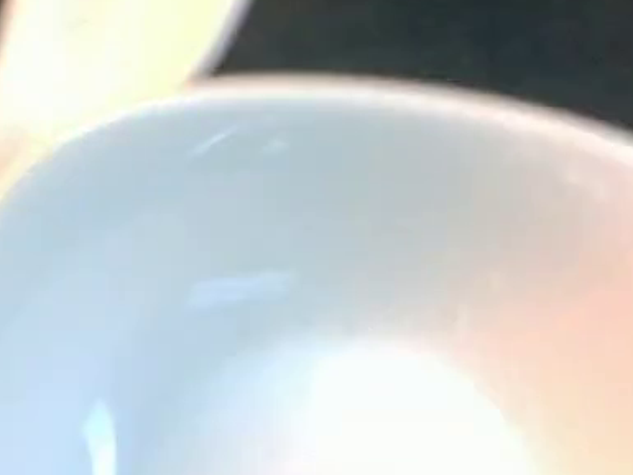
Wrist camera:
What's the distance to point <258, 360> from the camera position, in millimeters?
244
Camera-to-point <467, 273> range, in millimeters?
240
Would you say point <564, 25> lies more than 600 millimeters from where the camera is? (yes/no)
No
Checking: how far is point <203, 148> from my camera right now, in millimeters?
228
Now find how far point <564, 25> is from point <203, 148>. Answer in millimeters.
83
Depth reading at point <554, 398>, in millimeters?
240
Could you work out the distance between point <171, 444> and point <614, 270>, in millimeters?
75
